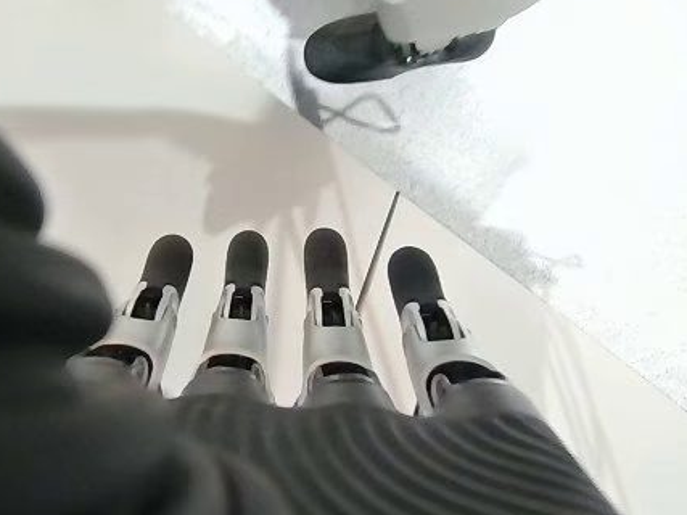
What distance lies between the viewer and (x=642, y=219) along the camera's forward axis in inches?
20.97

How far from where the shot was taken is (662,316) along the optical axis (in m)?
0.556

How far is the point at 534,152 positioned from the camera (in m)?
0.524

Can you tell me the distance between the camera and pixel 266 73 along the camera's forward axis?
53.6cm

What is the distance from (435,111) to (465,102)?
0.097 ft

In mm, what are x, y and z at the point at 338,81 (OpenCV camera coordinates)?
(-7, -187, 516)

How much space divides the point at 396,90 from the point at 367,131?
0.049m

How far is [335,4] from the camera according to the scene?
0.506 meters

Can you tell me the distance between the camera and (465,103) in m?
0.517

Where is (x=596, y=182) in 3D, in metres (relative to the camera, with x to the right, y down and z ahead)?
(0.243, -0.074, 0.527)

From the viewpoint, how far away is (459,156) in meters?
0.534

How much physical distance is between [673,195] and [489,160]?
167 millimetres

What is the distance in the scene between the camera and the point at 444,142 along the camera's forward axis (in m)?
0.531

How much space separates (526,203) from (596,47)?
0.496 ft

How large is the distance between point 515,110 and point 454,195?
0.323ft

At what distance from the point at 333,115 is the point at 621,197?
295 mm

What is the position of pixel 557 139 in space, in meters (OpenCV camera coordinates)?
(0.204, -0.116, 0.518)

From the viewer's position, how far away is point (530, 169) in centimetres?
52.9
